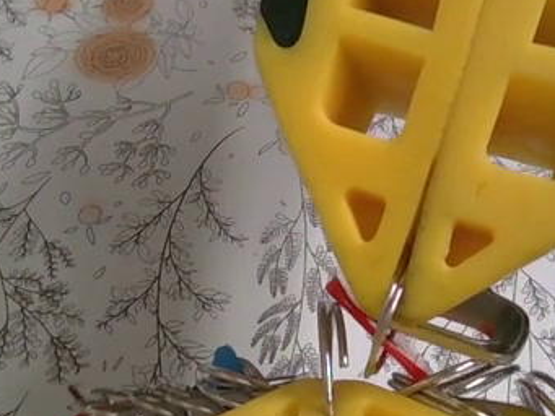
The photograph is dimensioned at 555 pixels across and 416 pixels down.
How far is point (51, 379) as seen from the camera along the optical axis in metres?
0.22

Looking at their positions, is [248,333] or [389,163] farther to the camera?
[248,333]

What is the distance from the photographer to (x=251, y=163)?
0.926 ft

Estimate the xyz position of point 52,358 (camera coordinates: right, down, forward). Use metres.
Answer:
(-0.078, 0.052, 0.228)

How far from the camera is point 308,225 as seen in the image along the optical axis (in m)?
0.27

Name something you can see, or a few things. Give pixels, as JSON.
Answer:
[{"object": "thin silver split ring", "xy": [327, 356]}, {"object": "bright metal blade", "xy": [493, 325]}]

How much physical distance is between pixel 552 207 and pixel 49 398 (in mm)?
196

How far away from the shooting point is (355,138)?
0.07 meters

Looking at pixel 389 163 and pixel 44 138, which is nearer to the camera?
pixel 389 163

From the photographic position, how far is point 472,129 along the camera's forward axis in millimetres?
68

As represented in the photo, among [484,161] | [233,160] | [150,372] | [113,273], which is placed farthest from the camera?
[233,160]

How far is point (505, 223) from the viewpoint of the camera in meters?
0.07

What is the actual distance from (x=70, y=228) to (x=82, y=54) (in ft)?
0.34

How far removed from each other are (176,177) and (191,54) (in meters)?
0.08

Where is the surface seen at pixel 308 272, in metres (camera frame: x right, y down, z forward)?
(0.013, 0.025, 0.251)

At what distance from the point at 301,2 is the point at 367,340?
18.0 centimetres

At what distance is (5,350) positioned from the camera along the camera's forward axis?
229mm

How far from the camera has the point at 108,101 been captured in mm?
300
